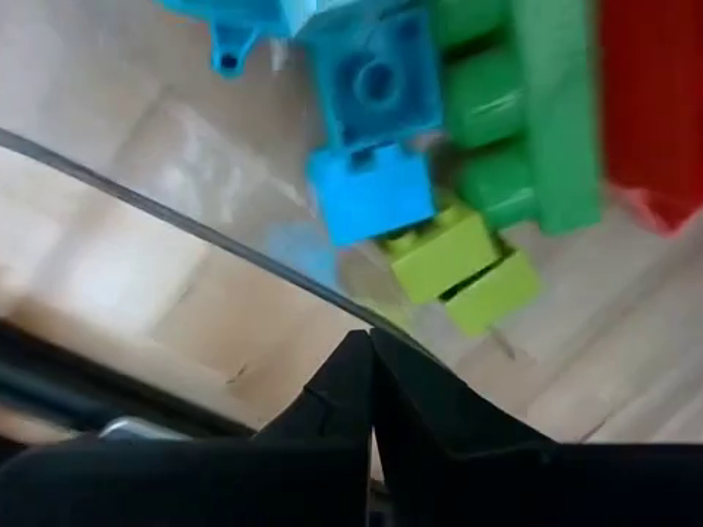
Euclidean distance pixel 402,78 to the blocks seen at 495,185 - 4.9 cm
pixel 469,37–pixel 176,243 distance - 11.8 cm
distance from camera to pixel 271,256 - 17.6 cm
deeper object, pixel 648,398 vs pixel 237,205 - Pixel 648,398
pixel 243,261 distance from viewpoint - 17.4 cm
distance from camera to pixel 176,243 - 16.3 cm
viewer distance to the blocks seen at 495,185 - 16.4 cm
lens-to-pixel 402,78 distance - 14.4 cm
